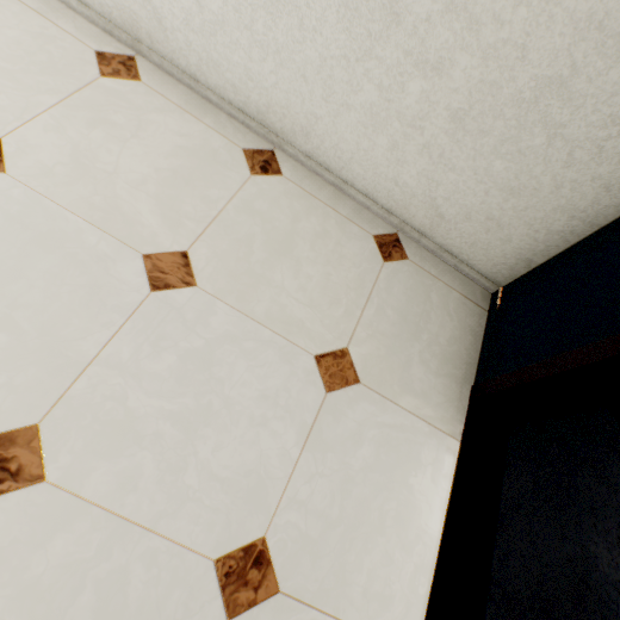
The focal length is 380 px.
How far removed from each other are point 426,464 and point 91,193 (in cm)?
167

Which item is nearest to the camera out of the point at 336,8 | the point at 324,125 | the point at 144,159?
the point at 336,8

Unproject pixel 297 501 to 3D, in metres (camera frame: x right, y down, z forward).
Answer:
(-0.04, 0.65, 1.28)

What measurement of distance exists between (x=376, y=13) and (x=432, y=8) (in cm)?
19

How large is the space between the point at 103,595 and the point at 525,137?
6.59 feet

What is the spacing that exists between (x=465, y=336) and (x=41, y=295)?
69.1 inches

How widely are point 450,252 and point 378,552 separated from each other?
1.43m

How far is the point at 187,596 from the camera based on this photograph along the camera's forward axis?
3.55ft

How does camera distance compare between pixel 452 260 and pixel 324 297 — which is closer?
pixel 324 297

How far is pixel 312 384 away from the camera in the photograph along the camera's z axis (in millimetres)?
1478

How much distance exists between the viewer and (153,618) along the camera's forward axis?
3.41ft

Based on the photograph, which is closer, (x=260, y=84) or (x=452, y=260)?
(x=260, y=84)

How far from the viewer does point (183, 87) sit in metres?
1.88

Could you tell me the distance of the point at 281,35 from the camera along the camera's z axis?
1.53 m

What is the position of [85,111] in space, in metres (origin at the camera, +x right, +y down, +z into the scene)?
(-0.91, -0.81, 1.64)

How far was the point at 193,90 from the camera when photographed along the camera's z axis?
1.89m

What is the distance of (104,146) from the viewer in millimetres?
1599

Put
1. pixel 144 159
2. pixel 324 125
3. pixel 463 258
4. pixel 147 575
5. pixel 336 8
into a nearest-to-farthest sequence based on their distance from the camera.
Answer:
pixel 147 575
pixel 336 8
pixel 144 159
pixel 324 125
pixel 463 258

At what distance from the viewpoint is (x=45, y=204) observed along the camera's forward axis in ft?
4.65

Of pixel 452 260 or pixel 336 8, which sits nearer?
pixel 336 8

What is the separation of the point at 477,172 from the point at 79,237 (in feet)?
5.19

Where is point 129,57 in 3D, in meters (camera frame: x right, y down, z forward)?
(-0.83, -1.17, 1.84)

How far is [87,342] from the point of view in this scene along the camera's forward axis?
1.27 meters
